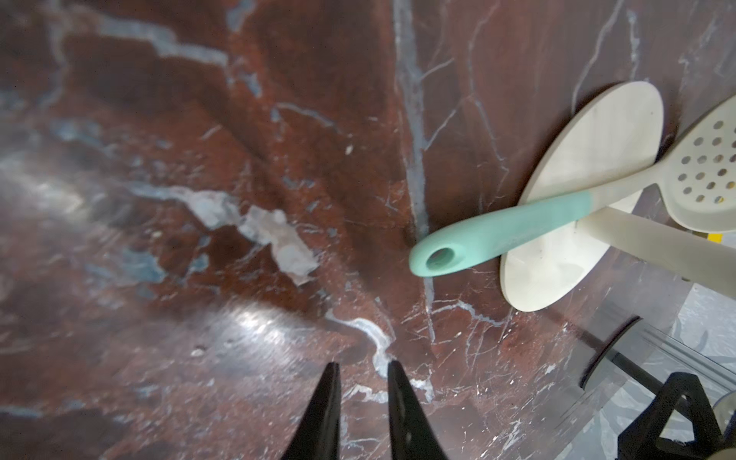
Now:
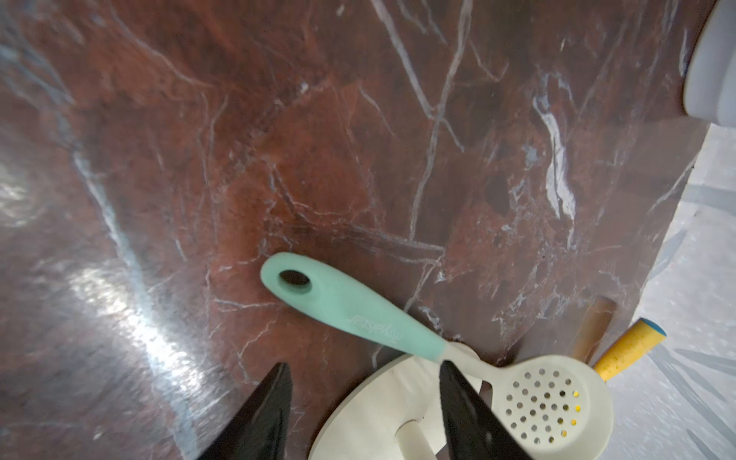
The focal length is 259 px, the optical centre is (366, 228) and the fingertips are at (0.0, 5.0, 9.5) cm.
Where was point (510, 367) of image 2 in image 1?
[674, 148]
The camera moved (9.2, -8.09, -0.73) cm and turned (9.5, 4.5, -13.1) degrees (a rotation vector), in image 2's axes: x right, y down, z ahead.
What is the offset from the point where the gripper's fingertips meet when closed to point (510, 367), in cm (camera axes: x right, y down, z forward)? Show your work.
Same point in image 1: (674, 148)
Lens distortion: small
Without the rotation = (674, 148) rotated by (-9.5, -4.5, 13.1) degrees = (630, 259)
Parallax in x = 630 - 510 = 120 px
Pixels from centre = 630 - 366 = 264 px
Depth = (focal length × move right - pixels from centre × move ahead) / parallax = (259 × 9.2 - 264 × (-0.73)) / 120 = (2382.8 - (-192.72)) / 120 = 2575.52 / 120 = 21.5 cm
Right of the camera ≈ 12.1 cm
Down from the camera ≈ 10.9 cm
Offset = (right, down, depth) - fingertips = (12.1, 10.9, 21.5) - (0.0, 5.0, 9.5) = (12.1, 5.9, 12.0) cm
Between the fingers? no
